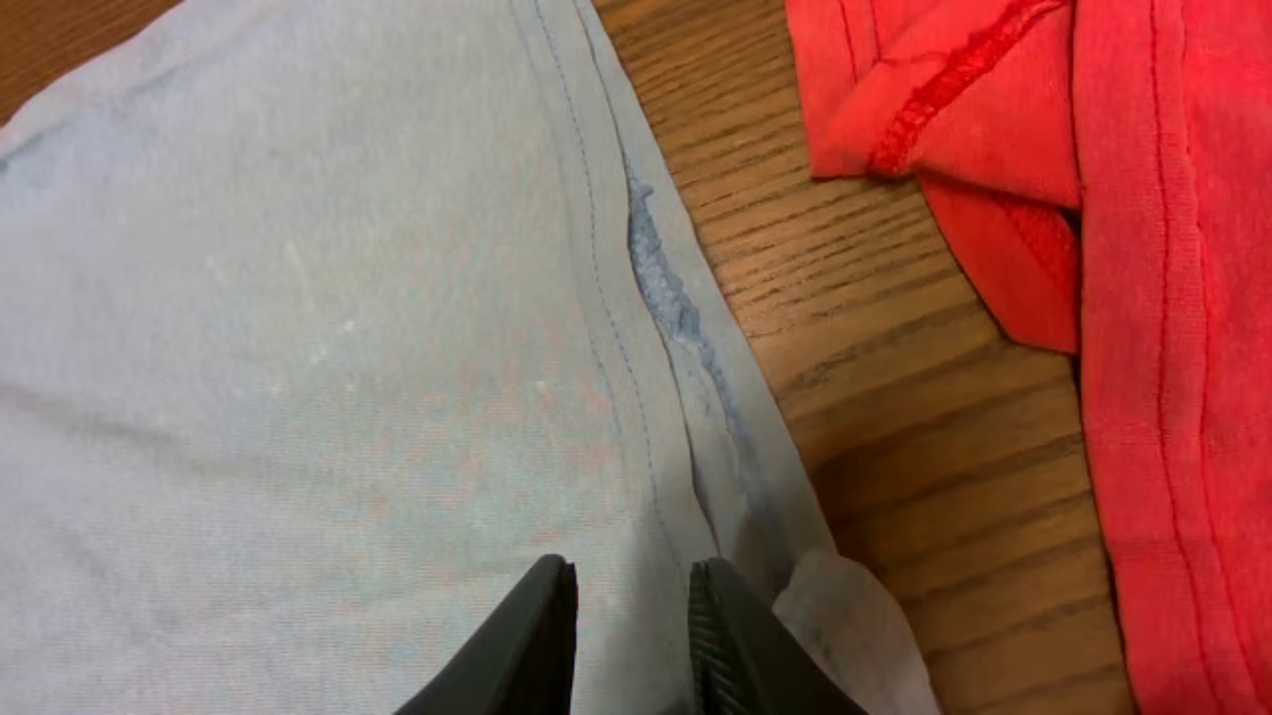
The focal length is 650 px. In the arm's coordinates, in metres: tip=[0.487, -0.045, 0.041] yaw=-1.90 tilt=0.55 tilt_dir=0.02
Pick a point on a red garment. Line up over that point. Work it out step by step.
Red garment: at (960, 88)
Where the gripper would land: (673, 532)
Gap right in the picture ≈ 0.058 m
Gap up in the picture ≈ 0.090 m
Picture right, in the arm's axes = (cos(yaw), sin(yaw)) = (cos(-1.90), sin(-1.90)) = (-0.323, -0.946)
Picture up, in the arm's axes = (-sin(yaw), cos(yaw)) = (0.946, -0.323)
Move = gap right × picture right + gap up × picture up = 0.058 × (-0.323, -0.946) + 0.090 × (0.946, -0.323) = (0.066, -0.084) m
New position = tip + move = (0.487, -0.045) + (0.066, -0.084) = (0.553, -0.129) m
Length of the move = √(0.066² + (-0.084)²) = 0.107 m
Lined up to begin with (within 0.02 m)? 0.107 ≥ 0.02, so no
